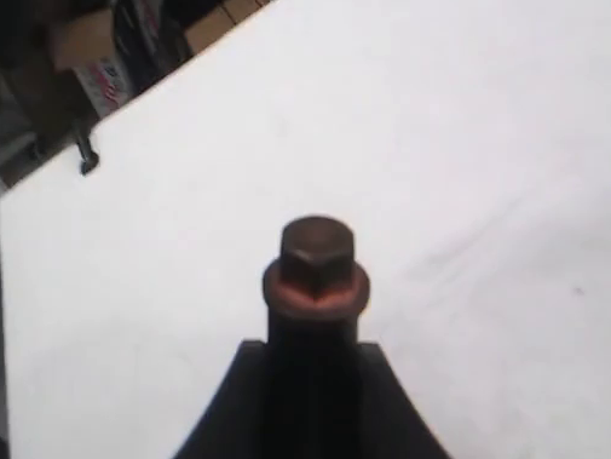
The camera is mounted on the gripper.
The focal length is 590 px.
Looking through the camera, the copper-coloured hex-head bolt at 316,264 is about 9 centimeters away.
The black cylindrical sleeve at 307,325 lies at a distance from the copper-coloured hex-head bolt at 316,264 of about 1 centimeter.
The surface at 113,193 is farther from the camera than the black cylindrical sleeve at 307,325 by 41 centimeters.
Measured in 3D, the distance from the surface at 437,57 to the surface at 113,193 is 29 centimeters.
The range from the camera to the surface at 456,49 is 46 centimeters.
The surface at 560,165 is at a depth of 38 centimeters.
